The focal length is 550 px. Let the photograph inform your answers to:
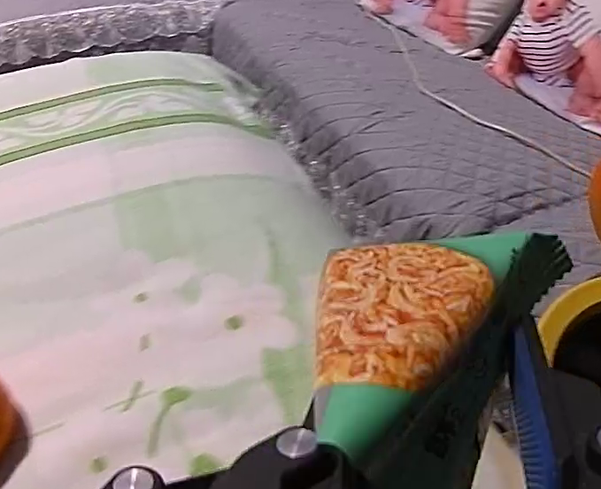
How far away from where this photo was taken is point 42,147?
45.0 cm

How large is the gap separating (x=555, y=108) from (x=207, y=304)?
0.825 meters

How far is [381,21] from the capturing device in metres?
1.221

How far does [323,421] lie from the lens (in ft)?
0.290

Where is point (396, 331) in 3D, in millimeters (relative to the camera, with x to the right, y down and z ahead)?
(17, 16, 99)

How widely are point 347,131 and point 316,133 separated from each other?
0.249 feet

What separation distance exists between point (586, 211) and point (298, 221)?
0.453 metres

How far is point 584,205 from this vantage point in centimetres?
66.3

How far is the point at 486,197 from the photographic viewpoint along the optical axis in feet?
2.140

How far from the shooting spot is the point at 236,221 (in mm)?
383

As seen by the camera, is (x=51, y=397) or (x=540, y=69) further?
(x=540, y=69)

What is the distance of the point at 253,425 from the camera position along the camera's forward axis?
0.258 metres

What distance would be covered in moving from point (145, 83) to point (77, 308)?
0.302m

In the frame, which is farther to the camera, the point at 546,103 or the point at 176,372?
the point at 546,103

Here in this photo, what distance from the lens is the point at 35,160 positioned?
435mm

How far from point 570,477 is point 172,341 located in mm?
258

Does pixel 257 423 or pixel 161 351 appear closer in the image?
pixel 257 423

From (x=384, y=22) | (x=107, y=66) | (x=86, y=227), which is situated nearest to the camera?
(x=86, y=227)

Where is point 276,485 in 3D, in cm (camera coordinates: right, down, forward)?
(-0.5, 3.5, 7.4)

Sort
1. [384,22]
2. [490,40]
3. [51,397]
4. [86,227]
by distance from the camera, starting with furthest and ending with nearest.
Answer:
1. [384,22]
2. [490,40]
3. [86,227]
4. [51,397]

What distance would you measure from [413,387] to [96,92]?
0.524m

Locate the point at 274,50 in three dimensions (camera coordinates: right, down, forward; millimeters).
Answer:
(-63, -377, 1030)

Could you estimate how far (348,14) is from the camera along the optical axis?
4.073ft
